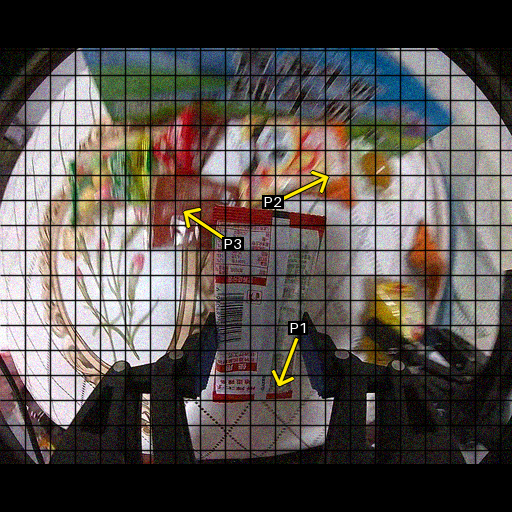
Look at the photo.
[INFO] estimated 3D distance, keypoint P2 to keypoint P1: 163mm
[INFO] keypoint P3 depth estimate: 141mm
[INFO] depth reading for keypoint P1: 111mm
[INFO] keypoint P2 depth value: 148mm
